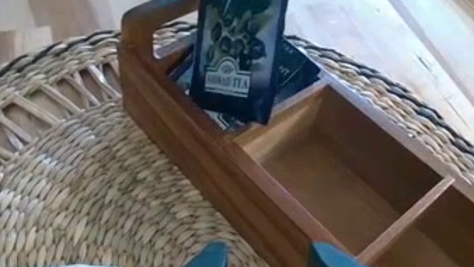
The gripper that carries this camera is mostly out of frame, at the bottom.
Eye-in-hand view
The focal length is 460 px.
Can you confirm the jaws are lined up with the black tea bag at x=241, y=33 to within 3 cm? (yes/no) -> no
How far is the black tea bag at x=241, y=33 from where the picture was taken? Report lengths in cm. -> 20.6 cm
